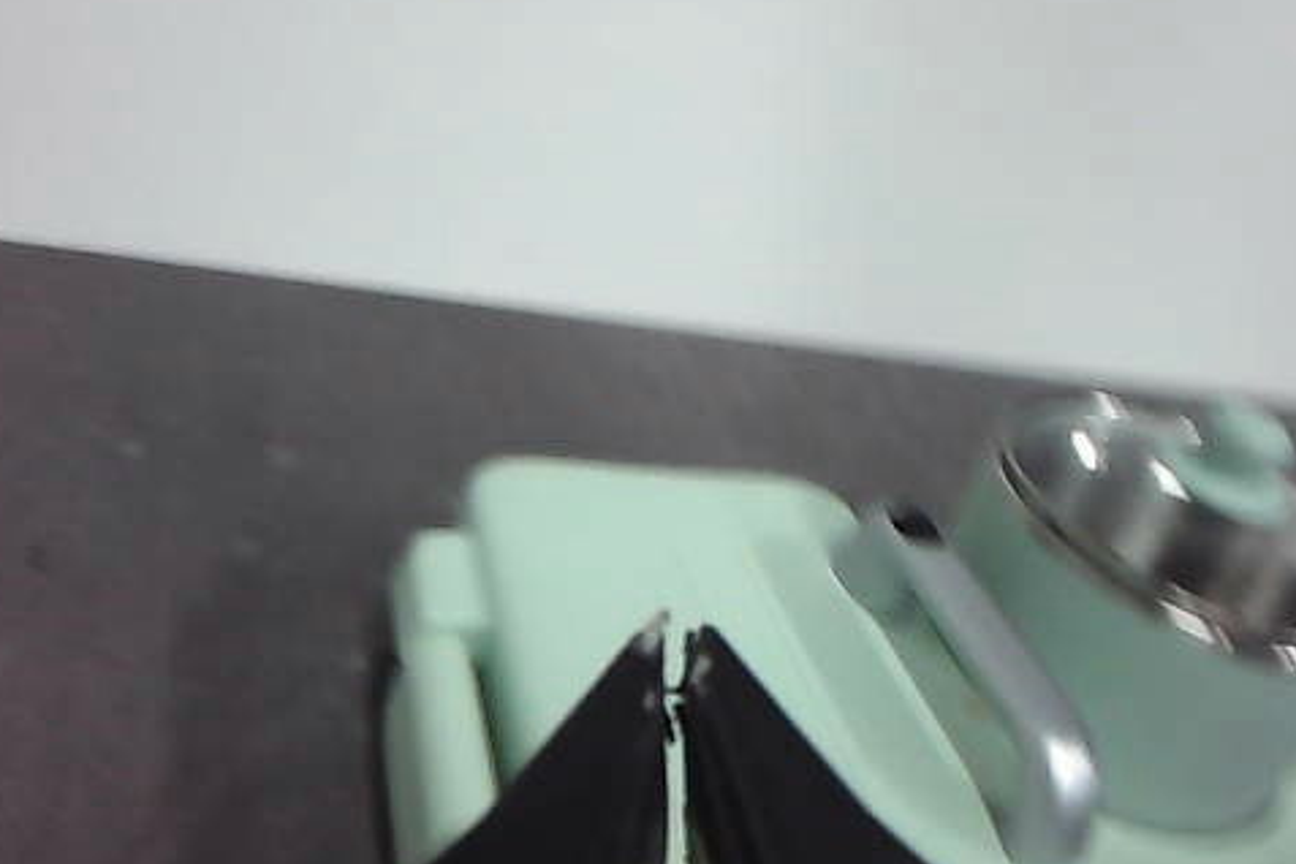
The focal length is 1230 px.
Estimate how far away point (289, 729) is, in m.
0.439
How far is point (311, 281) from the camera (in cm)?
74.2
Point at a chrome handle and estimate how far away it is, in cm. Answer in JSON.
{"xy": [892, 563], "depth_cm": 42.9}
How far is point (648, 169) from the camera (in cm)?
77.7
